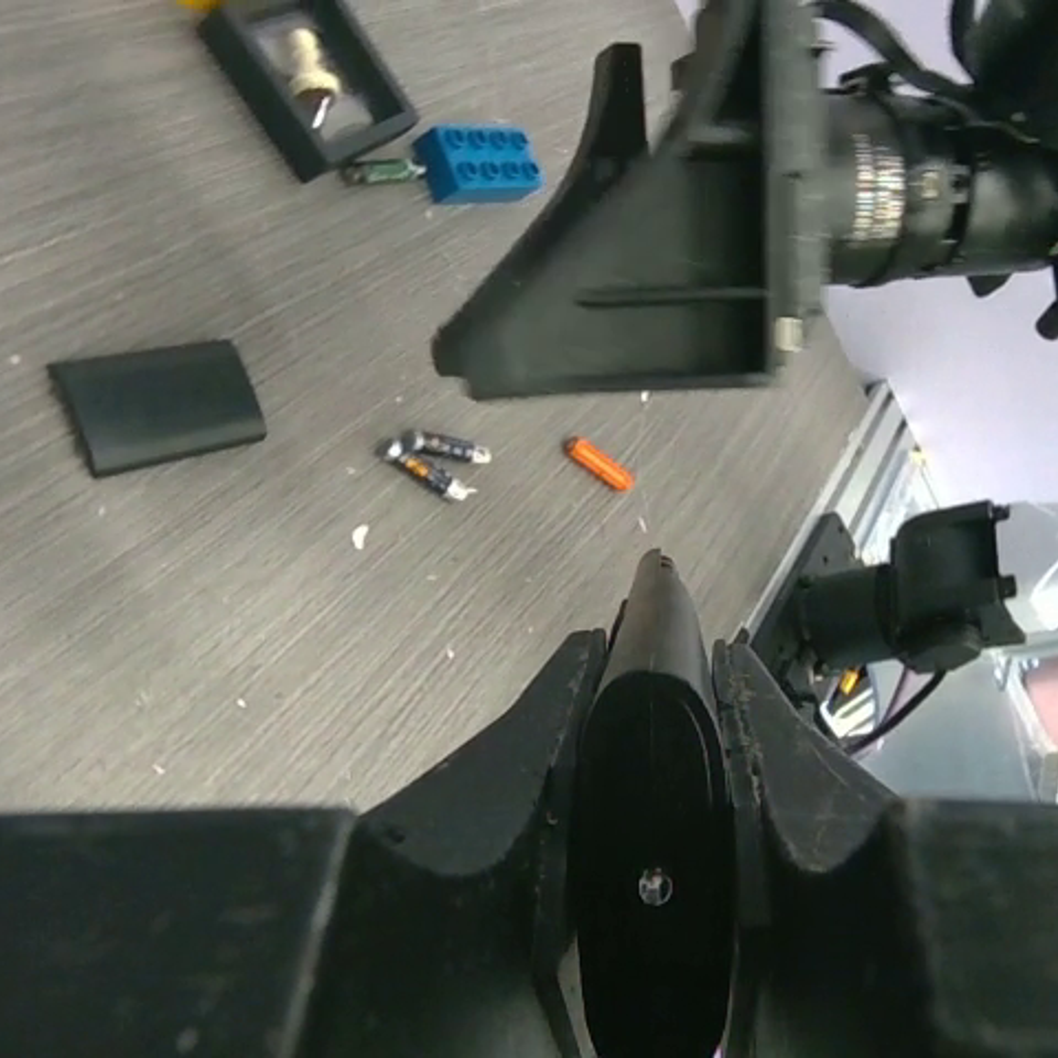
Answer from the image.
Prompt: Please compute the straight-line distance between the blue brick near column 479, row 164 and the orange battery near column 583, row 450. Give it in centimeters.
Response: about 15.0 cm

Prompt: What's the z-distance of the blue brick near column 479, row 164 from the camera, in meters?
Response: about 0.465 m

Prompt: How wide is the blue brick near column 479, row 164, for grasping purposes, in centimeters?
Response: about 3.8 cm

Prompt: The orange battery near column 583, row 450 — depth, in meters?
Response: about 0.498 m

